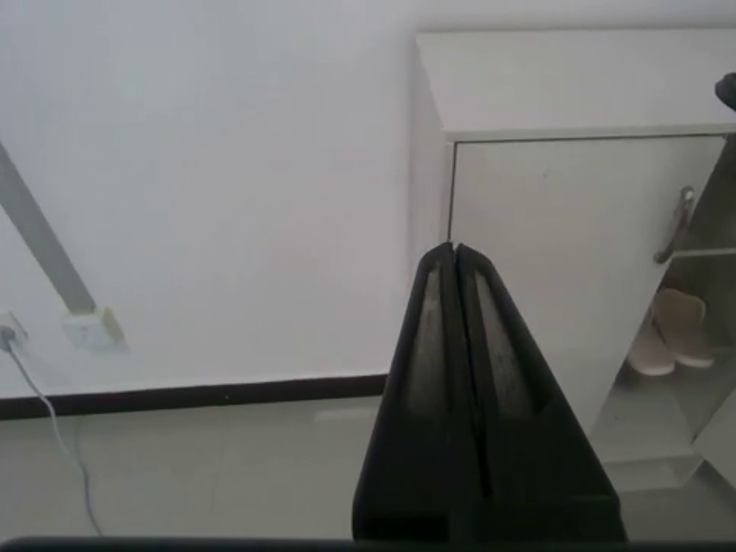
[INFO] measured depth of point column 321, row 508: 91.4 cm
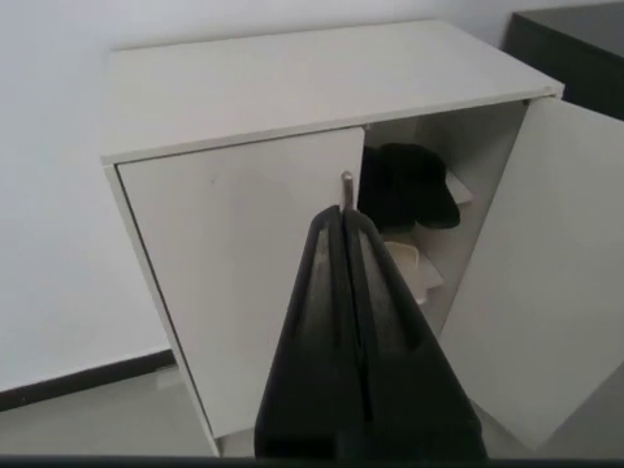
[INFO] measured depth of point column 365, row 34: 60.5 cm
